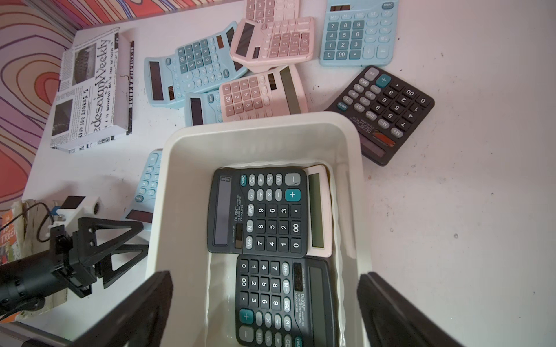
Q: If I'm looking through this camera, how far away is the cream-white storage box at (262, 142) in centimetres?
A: 23.8 centimetres
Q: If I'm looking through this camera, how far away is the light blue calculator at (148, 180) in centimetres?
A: 38.3 centimetres
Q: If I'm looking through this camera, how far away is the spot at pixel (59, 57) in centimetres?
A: 58.3 centimetres
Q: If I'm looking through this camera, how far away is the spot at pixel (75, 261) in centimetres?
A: 25.6 centimetres
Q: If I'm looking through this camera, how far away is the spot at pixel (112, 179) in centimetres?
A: 42.6 centimetres
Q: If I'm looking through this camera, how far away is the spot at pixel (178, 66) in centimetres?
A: 40.3 centimetres
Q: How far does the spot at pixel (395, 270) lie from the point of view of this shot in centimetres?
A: 27.3 centimetres
